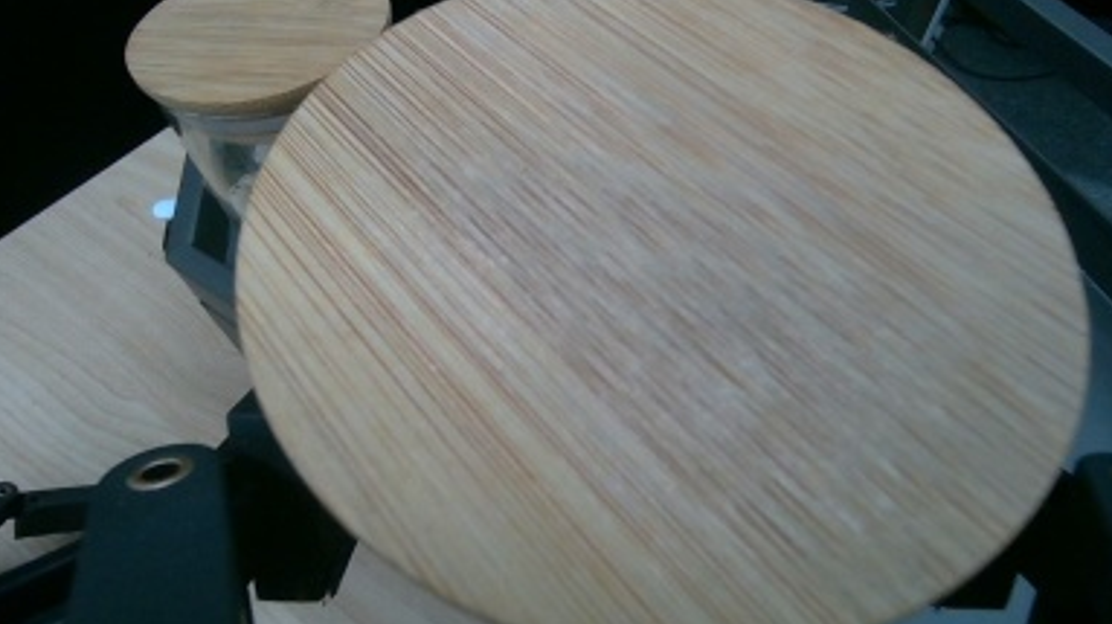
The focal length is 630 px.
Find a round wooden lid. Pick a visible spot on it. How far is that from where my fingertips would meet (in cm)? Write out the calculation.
Where the fingertips would meet: at (600, 329), depth ≈ 11.2 cm
Round wooden lid: at (251, 36), depth ≈ 16.0 cm
Ahead = object depth − fingertip depth = 16.0 − 11.2 = 4.8 cm
Right of the fingertips ≈ -8.5 cm
Down from the fingertips ≈ -7.2 cm
Total distance = √(ahead² + right² + down²) = √(4.8² + (-8.5)² + (-7.2)²) = 12.1 cm
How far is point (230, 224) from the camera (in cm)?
23.3
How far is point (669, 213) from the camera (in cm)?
7.0
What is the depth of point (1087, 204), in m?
0.206
